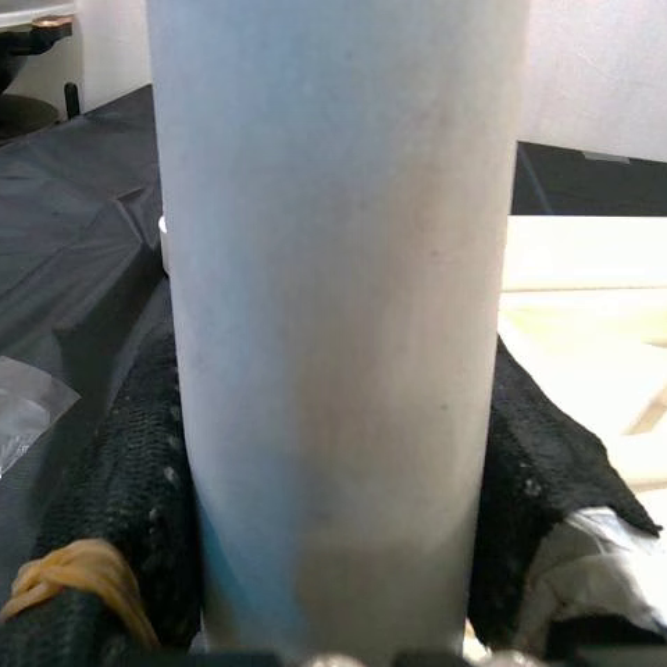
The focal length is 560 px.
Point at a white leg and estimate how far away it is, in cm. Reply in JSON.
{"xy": [335, 306], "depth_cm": 5.2}
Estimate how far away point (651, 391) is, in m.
0.262
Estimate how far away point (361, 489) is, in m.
0.054
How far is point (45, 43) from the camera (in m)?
0.756
